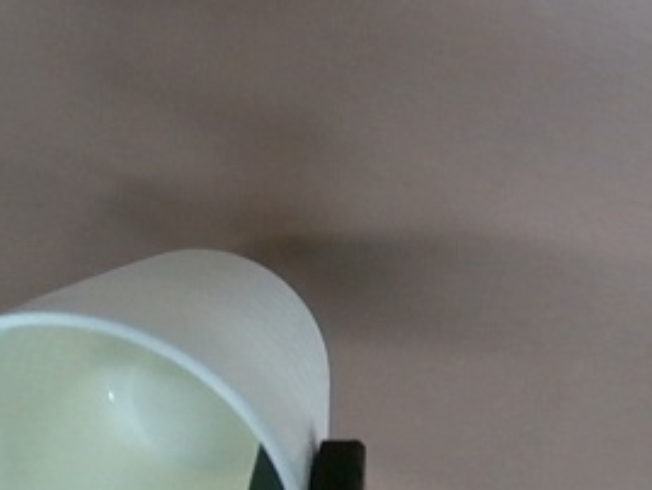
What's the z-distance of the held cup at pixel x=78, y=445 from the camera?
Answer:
0.201 m
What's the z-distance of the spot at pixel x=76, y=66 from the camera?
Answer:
0.214 m
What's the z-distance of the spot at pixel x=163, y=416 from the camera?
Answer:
0.217 m
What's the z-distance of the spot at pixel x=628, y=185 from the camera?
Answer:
0.213 m
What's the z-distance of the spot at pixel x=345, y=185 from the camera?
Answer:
0.219 m
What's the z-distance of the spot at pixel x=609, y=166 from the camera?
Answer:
0.212 m
